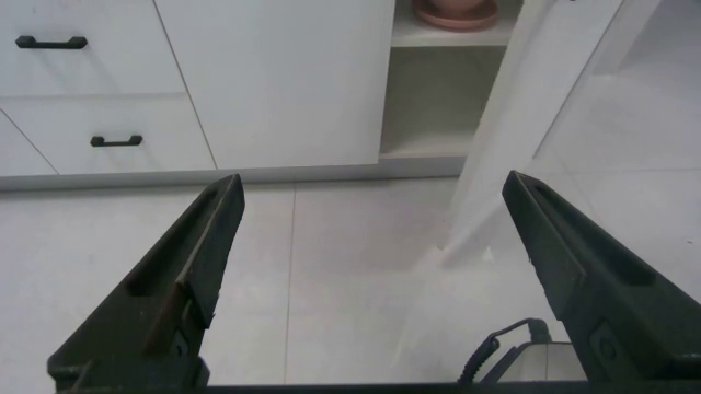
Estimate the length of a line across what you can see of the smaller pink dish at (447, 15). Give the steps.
Actual size ≈ 15.4 cm
Endpoints: (417, 15), (496, 15)
Size in pixels = 496 − 417 = 79 px
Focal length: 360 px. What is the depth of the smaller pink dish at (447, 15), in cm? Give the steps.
Distance = focal length × actual size ÷ size in pixels = 360 × 15.4 ÷ 79 = 70.2 cm
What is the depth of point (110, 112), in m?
0.723
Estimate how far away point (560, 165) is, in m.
1.093
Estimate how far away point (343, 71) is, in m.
0.696
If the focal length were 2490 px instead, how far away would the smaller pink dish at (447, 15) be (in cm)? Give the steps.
Distance = focal length × actual size ÷ size in pixels = 2490 × 15.4 ÷ 79 = 485.4 cm
